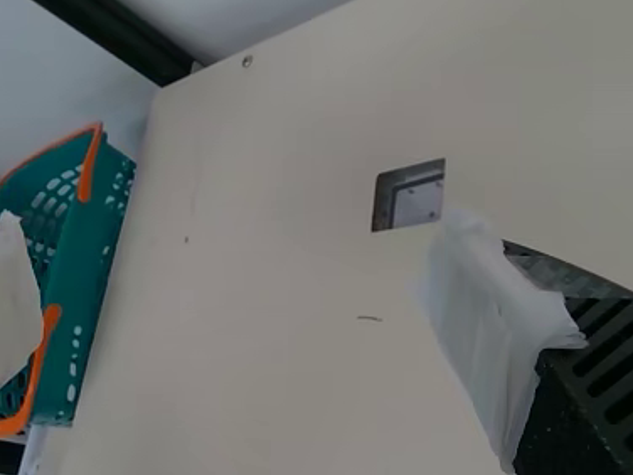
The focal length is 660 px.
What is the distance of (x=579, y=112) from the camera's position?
1.448 feet

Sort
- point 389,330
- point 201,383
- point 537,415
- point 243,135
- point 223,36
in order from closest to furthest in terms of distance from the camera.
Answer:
point 537,415 < point 389,330 < point 201,383 < point 243,135 < point 223,36

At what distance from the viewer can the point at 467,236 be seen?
10.8 centimetres

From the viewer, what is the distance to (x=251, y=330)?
1.842ft

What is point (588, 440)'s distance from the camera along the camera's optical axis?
0.249 feet

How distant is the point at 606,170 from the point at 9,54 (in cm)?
76.4

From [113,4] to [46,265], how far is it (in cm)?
36.3

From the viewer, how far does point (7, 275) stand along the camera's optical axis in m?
0.104

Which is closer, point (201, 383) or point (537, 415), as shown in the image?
point (537, 415)

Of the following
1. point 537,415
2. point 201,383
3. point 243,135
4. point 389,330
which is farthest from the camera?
point 243,135

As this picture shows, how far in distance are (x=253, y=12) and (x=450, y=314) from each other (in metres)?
0.679

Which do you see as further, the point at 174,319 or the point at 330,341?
the point at 174,319

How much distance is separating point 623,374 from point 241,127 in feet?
2.003

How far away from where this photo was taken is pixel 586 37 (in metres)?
0.456

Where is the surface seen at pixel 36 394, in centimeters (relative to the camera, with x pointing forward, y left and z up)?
(67.1, 29.6, -16.6)

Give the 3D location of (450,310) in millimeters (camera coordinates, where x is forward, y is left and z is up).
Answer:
(110, -22, -12)

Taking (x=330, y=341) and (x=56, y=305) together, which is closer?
(x=330, y=341)

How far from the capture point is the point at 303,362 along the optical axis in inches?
20.19

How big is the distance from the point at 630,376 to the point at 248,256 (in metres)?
0.527

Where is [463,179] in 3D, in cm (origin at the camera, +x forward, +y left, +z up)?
(48.0, -10.4, 4.1)

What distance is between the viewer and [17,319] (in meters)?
0.107

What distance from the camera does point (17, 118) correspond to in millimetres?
1019

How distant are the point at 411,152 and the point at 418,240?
0.244ft
